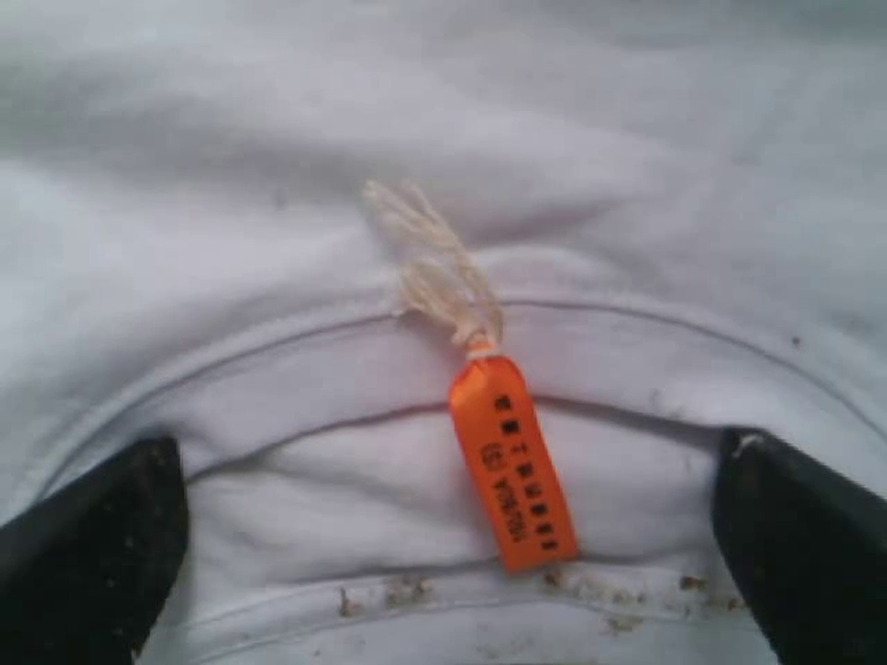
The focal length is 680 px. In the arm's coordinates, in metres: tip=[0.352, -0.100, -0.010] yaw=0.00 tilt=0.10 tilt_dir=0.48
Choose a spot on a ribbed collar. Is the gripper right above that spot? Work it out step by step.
Ribbed collar: pixel (277, 374)
Where the gripper would land: (447, 466)
Offset right in the image ≈ -0.029 m
Offset up in the image ≈ 0.019 m
Image right, in the arm's axes = (cos(yaw), sin(yaw)) = (cos(0.00), sin(0.00)) = (1.000, 0.000)
Image up, in the arm's axes = (-sin(yaw), cos(yaw)) = (0.000, 1.000)
Move = offset right * image right + offset up * image up = -0.029 * (1.000, 0.000) + 0.019 * (0.000, 1.000) = (-0.029, 0.019) m
New position = tip + move = (0.352, -0.100) + (-0.029, 0.019) = (0.323, -0.081) m
Length of the move = sqrt((-0.029)^2 + 0.019^2) = 0.035 m
Lined up (within 0.02 m)? 0.035 >= 0.02, so no
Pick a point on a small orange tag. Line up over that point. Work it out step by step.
Small orange tag: pixel (514, 463)
Where the gripper would land: (447, 466)
Offset right in the image ≈ 0.010 m
Offset up in the image ≈ 0.007 m
Image right, in the arm's axes = (cos(yaw), sin(yaw)) = (cos(0.00), sin(0.00)) = (1.000, 0.000)
Image up, in the arm's axes = (-sin(yaw), cos(yaw)) = (0.000, 1.000)
Move = offset right * image right + offset up * image up = 0.010 * (1.000, 0.000) + 0.007 * (0.000, 1.000) = (0.010, 0.007) m
New position = tip + move = (0.352, -0.100) + (0.010, 0.007) = (0.362, -0.093) m
Length of the move = sqrt(0.010^2 + 0.007^2) = 0.012 m
Lined up before the move (within 0.02 m)? 0.012 < 0.02, so yes
